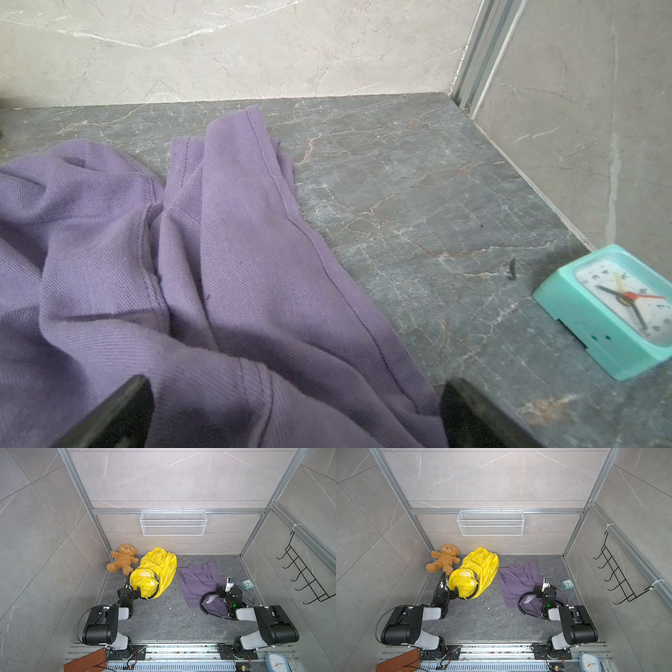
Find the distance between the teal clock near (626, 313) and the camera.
Approximately 17.1 cm.
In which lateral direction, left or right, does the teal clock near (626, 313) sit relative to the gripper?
Right.
